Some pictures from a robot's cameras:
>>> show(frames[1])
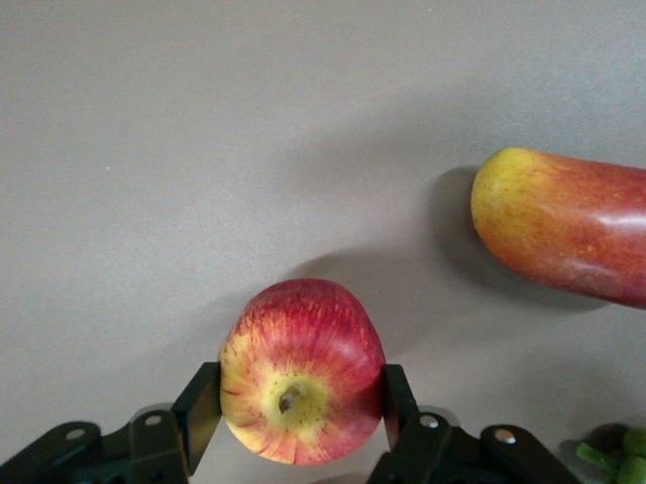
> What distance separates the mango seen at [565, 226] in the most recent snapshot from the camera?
It's 16.9 cm away.
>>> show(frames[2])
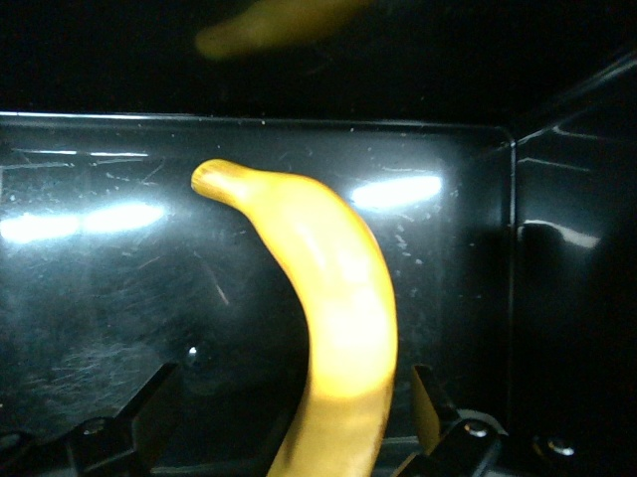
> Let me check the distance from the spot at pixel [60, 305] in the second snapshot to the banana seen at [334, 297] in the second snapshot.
It's about 12.5 cm.
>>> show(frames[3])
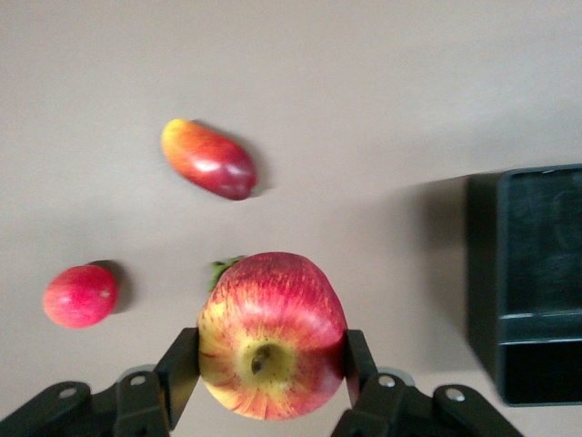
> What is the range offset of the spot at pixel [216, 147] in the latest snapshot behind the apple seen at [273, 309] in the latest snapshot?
23.6 cm farther.
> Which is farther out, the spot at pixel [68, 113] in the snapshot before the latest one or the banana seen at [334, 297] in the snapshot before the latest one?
the spot at pixel [68, 113] in the snapshot before the latest one
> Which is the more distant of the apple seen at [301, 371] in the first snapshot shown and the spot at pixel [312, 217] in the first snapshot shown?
The farther one is the spot at pixel [312, 217] in the first snapshot shown.
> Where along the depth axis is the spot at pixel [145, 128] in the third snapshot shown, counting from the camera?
Its depth is about 43.2 cm.
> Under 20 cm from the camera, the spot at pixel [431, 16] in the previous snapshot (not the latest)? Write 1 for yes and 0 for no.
1
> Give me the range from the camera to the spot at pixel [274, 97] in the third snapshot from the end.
It's 21.8 cm away.
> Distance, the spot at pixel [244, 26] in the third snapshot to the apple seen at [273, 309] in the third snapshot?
Around 37.1 cm.
